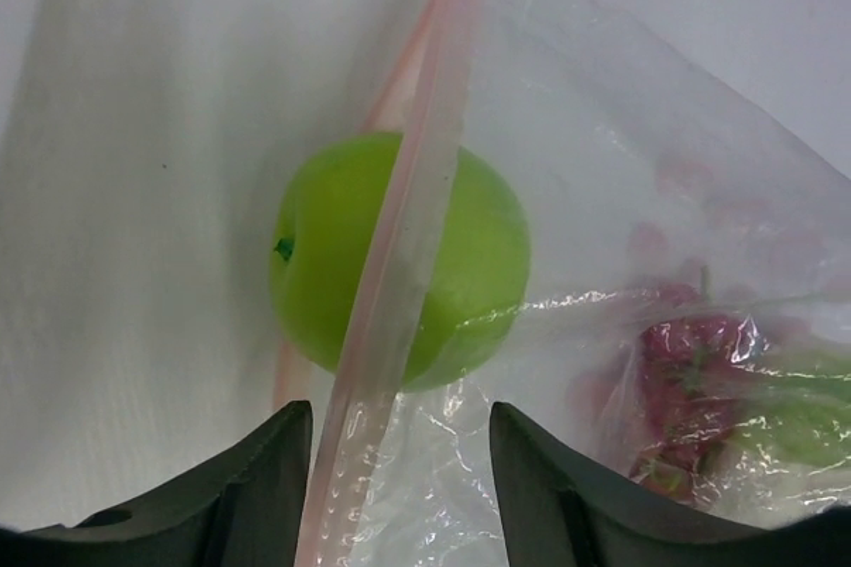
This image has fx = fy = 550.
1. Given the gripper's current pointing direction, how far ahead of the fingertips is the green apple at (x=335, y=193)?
Around 1.6 inches.
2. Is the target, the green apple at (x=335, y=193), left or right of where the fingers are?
Left.
